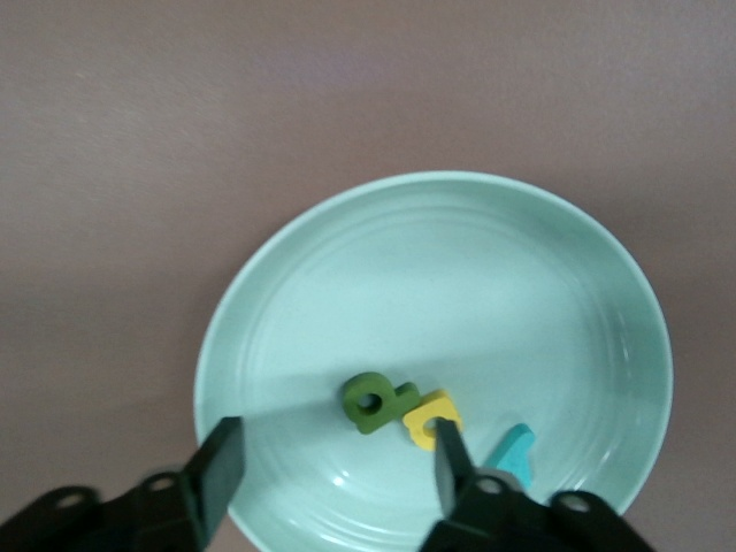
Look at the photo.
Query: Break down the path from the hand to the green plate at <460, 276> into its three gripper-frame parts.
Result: Right by 5.0 centimeters, then up by 5.6 centimeters, then forward by 3.6 centimeters
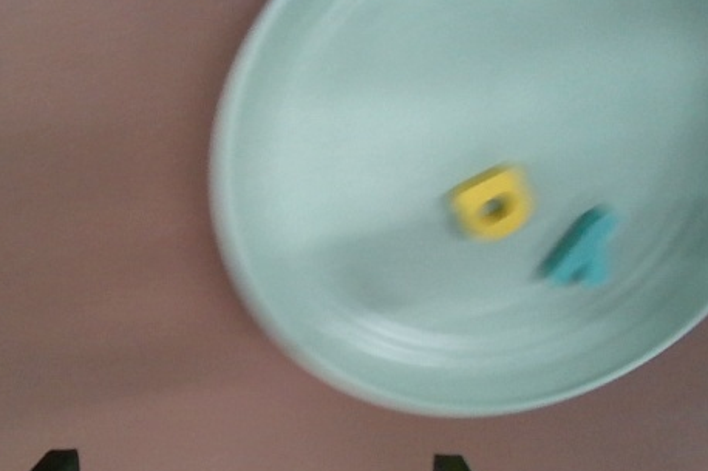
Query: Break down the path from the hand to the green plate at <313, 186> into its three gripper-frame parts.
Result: Right by 1.6 centimeters, then up by 7.6 centimeters, then forward by 7.0 centimeters
